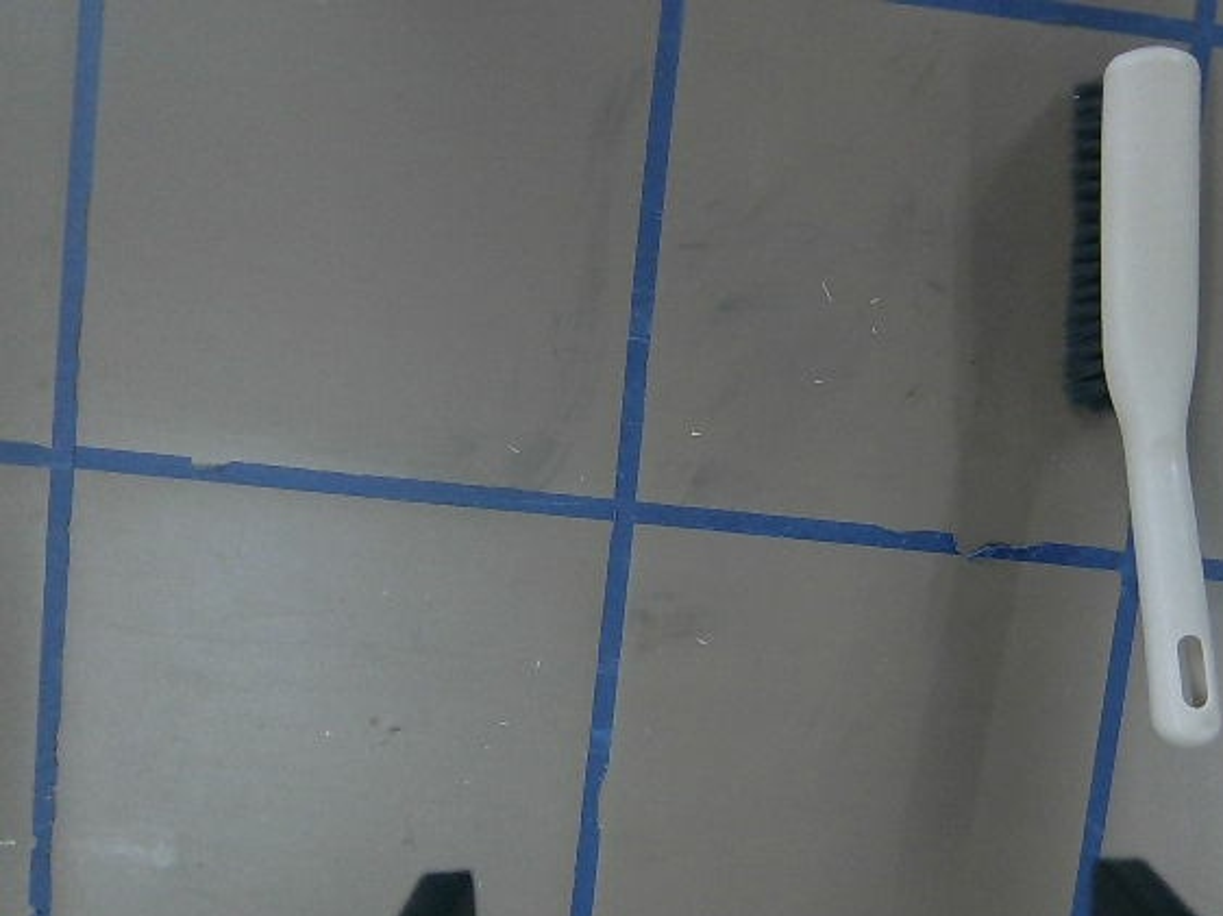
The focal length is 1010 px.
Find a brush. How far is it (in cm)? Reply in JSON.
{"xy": [1134, 292], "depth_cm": 40.4}
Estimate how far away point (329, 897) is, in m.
0.464
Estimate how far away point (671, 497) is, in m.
0.455
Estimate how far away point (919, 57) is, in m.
0.441
